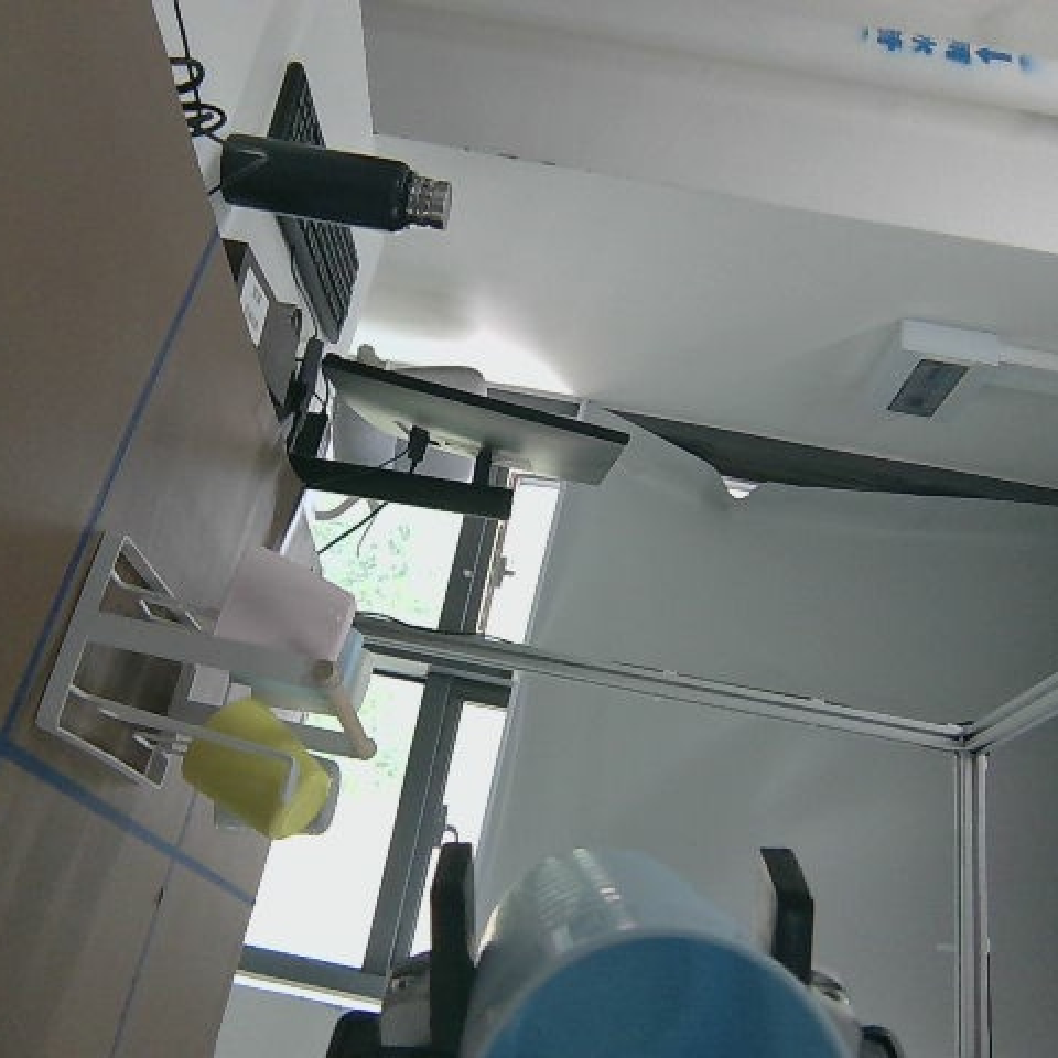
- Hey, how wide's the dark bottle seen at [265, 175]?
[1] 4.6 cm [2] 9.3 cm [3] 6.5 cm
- 3
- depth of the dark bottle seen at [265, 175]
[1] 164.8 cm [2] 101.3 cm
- 2
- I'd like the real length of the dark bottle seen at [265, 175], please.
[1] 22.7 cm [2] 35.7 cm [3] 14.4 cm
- 1
